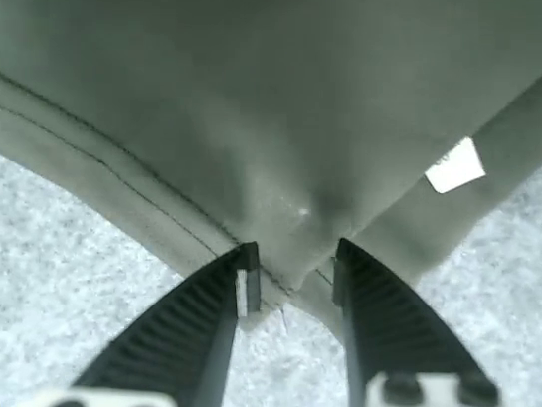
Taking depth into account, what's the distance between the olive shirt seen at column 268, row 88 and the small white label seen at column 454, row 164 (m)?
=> 0.06 m
